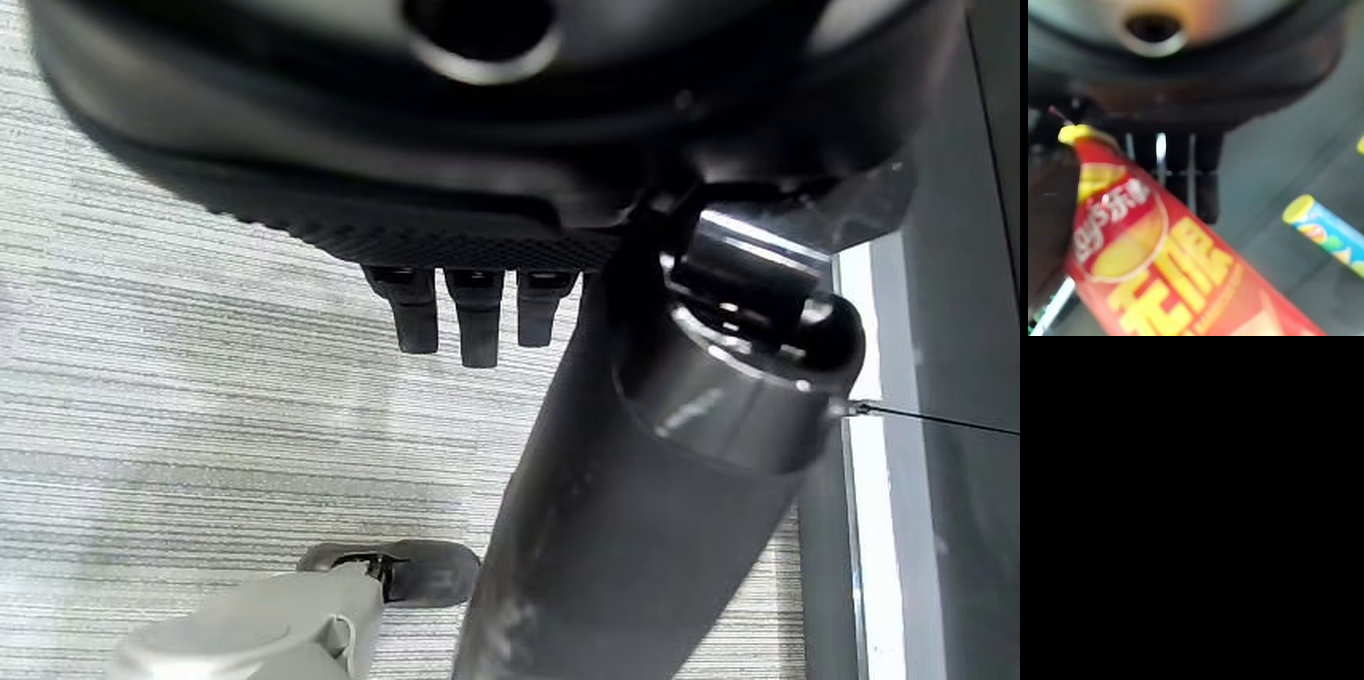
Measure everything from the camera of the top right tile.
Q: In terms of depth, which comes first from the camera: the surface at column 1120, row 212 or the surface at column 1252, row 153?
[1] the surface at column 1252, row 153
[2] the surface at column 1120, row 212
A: 2
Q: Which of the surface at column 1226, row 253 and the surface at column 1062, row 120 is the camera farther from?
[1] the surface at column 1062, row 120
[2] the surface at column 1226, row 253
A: 2
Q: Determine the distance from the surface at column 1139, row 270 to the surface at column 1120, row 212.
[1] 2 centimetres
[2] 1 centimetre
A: 1
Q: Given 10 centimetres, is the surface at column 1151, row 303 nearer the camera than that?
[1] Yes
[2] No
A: 1
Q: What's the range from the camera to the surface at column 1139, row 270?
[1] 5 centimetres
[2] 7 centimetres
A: 2
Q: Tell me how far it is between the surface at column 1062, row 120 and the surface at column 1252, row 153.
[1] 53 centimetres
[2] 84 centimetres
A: 1
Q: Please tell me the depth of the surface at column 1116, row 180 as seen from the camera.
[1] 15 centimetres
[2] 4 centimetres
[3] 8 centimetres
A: 3
